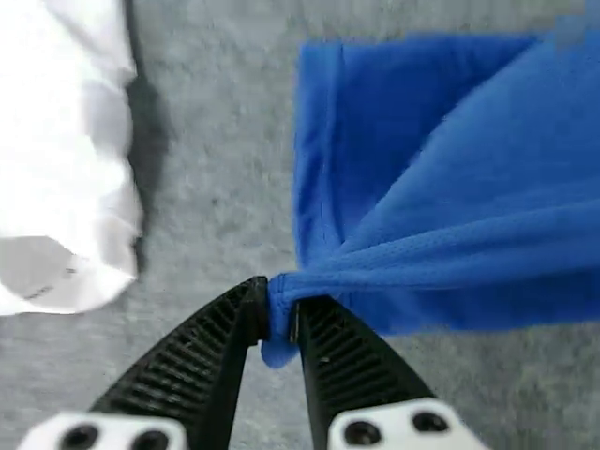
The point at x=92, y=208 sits 0.169 m from the camera.
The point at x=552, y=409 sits 0.202 m from the camera.
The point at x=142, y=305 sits 0.201 m from the camera.
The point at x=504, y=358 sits 0.198 m from the camera.
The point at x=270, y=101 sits 0.180 m from the camera.
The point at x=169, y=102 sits 0.182 m from the camera.
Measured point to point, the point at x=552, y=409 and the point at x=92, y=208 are 0.226 m apart.
